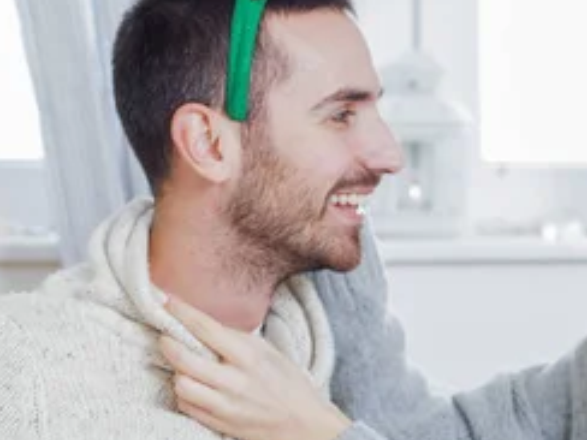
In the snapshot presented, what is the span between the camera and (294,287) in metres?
1.52

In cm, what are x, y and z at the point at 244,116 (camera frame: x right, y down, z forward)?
(-5, -10, 136)

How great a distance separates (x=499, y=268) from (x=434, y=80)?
0.28 meters

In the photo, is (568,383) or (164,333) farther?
(568,383)

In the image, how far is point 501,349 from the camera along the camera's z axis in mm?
1988

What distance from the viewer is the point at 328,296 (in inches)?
60.3

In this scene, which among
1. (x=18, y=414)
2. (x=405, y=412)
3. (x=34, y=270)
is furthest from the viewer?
(x=34, y=270)

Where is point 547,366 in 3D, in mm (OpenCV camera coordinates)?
(296, 171, 1644)

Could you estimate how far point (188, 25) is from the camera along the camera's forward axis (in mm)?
1383

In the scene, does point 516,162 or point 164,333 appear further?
point 516,162

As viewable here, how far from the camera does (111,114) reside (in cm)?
178

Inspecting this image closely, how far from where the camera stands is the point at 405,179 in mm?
2016

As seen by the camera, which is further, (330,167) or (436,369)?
(436,369)

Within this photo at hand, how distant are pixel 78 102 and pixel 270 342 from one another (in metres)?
0.45

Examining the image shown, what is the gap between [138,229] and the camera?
4.61 ft

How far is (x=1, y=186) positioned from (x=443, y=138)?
63 cm

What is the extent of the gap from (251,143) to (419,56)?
0.68 m

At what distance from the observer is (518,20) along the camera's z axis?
216 cm

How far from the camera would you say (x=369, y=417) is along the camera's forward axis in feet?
5.16

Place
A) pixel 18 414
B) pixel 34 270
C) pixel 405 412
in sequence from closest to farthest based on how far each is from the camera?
pixel 18 414
pixel 405 412
pixel 34 270

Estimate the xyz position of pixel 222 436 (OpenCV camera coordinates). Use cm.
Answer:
(-7, 20, 134)

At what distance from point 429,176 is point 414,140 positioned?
0.18ft

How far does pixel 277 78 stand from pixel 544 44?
905mm
